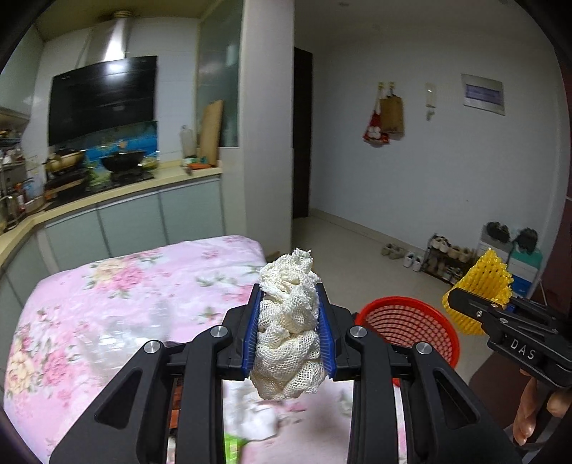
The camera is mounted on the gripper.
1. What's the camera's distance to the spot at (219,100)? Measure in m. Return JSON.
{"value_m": 1.06}
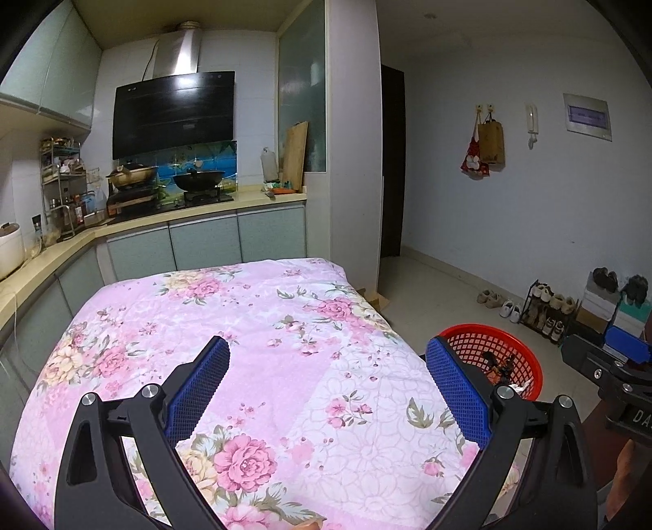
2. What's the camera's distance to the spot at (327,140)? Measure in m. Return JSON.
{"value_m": 1.02}
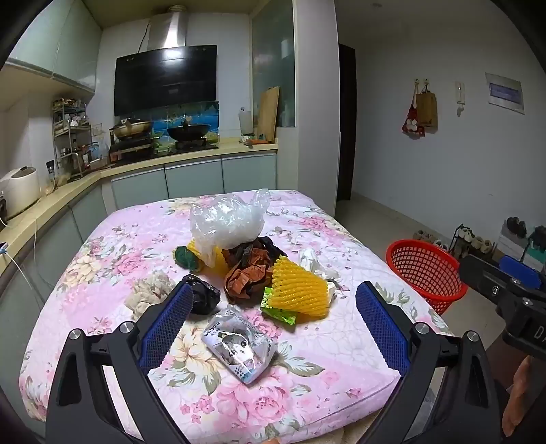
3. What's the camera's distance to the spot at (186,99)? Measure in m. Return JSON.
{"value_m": 1.32}
